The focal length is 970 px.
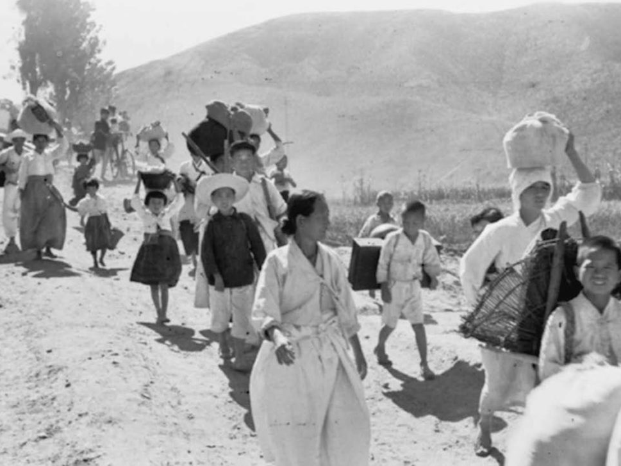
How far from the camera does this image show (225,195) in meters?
7.53

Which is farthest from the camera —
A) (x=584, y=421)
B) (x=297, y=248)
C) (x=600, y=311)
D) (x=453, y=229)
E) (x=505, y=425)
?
(x=453, y=229)

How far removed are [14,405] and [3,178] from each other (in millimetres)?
8090

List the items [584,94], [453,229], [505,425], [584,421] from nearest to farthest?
[584,421]
[505,425]
[453,229]
[584,94]

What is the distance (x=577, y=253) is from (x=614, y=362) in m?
0.54

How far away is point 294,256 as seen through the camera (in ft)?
16.4

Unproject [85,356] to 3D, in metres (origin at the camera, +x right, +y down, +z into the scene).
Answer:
(-1.73, 0.95, 7.45)

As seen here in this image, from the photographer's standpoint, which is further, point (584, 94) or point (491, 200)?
point (584, 94)

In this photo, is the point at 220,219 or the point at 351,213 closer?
the point at 220,219

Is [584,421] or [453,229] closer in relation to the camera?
[584,421]

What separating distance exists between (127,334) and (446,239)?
9.66 m

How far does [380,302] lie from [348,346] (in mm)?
6356

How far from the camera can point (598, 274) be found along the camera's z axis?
4114 mm

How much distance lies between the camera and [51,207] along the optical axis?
12.9 metres

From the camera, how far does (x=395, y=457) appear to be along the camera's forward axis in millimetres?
6395

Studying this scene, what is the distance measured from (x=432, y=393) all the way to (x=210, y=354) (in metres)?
2.01

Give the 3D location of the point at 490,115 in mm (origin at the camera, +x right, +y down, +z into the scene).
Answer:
(9687, -6309, 52287)

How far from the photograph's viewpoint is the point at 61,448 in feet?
18.4

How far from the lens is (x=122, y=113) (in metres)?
30.6

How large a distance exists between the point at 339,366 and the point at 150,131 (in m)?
11.4

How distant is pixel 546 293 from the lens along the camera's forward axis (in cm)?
452

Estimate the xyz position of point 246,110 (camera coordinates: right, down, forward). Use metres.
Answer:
(-0.60, -1.15, 9.14)

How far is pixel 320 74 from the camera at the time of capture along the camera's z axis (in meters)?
60.6
